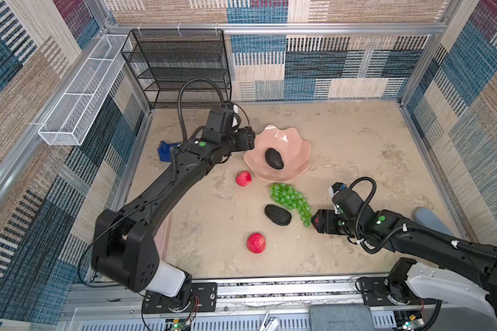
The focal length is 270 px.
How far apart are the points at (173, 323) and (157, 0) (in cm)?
97.8
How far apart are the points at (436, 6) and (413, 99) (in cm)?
40.7
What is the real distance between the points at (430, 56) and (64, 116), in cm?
127.2
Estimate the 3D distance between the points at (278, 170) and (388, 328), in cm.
54.1
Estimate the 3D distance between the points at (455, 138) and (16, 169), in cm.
126.9
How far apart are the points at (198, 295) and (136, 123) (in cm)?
76.1
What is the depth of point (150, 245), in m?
0.438
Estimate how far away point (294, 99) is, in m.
1.273
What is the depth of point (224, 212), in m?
0.919
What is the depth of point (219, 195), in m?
0.949
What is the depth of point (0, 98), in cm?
57.7
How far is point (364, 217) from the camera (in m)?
0.657
